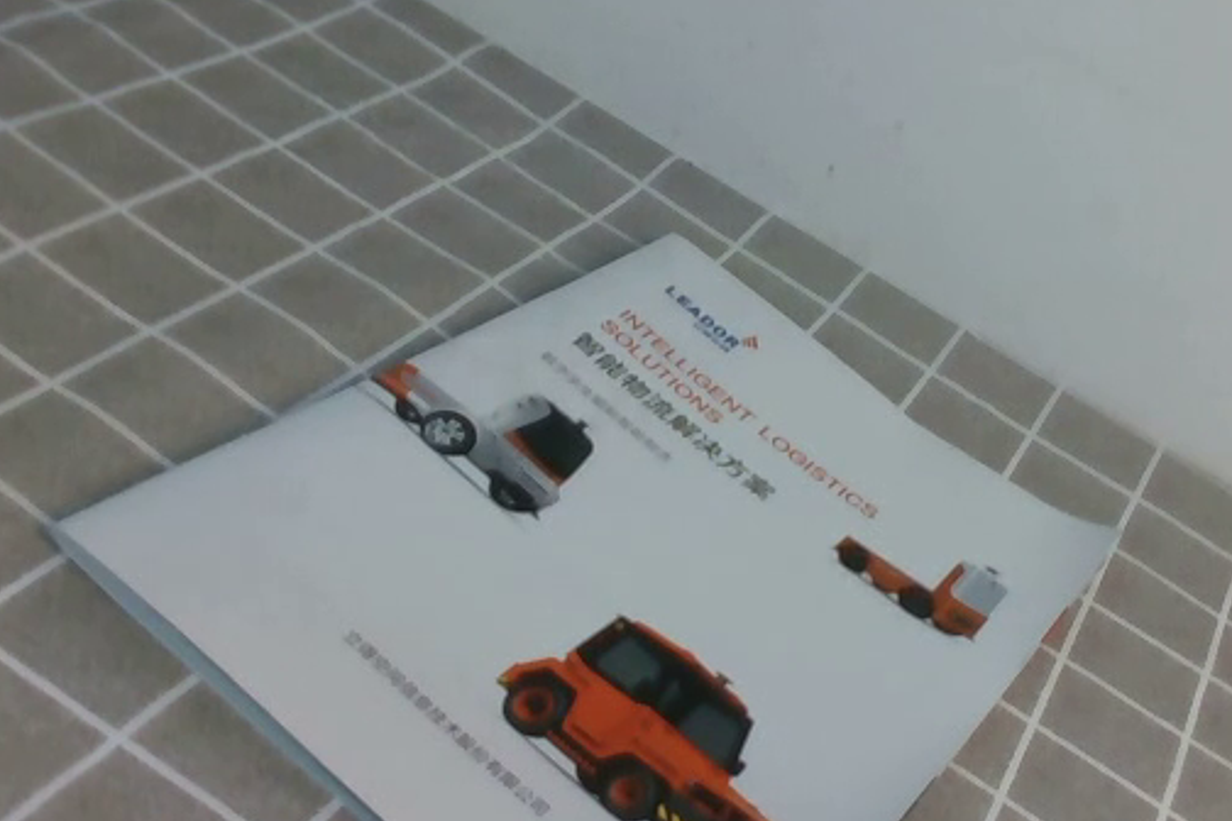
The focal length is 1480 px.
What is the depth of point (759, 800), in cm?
40.0
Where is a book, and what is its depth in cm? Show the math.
Location: (607, 594)
Opposite edges: (353, 387), (902, 815)
Apparent size = sqrt((902 - 353)^2 + (815 - 387)^2) = 696 px
Actual size: about 20.4 cm
Depth = focal length * actual size / apparent size = 1480 * 20.4 / 696 = 43.4 cm
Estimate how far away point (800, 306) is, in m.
0.582
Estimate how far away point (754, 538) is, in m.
0.474
